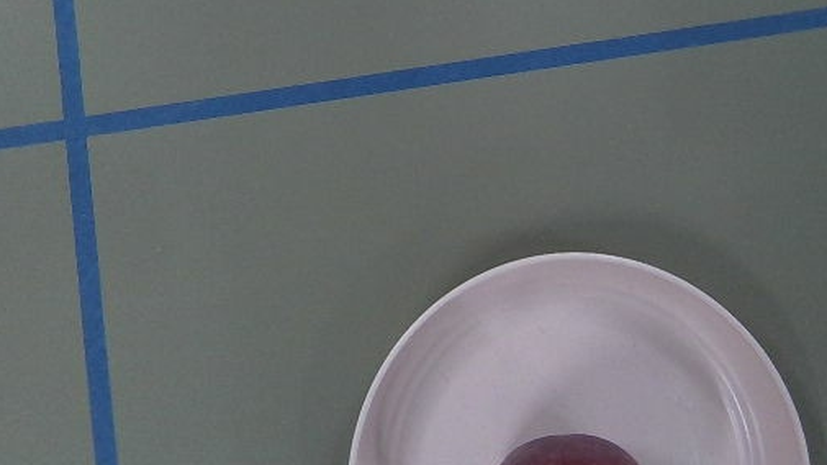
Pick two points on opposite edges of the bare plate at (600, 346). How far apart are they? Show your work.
Actual span ≈ 18.5 cm
Opposite edges: (366, 398), (790, 398)
Span in the image = 790 - 366 = 424 px
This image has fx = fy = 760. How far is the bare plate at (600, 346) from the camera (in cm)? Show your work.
Depth = focal length × actual span / span in the image = 760 × 18.5 / 424 = 33.2 cm
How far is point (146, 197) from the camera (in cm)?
36.4
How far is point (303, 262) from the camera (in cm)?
36.1
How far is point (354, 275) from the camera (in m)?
0.361
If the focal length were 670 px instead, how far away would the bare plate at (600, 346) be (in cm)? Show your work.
Depth = focal length × actual span / span in the image = 670 × 18.5 / 424 = 29.2 cm
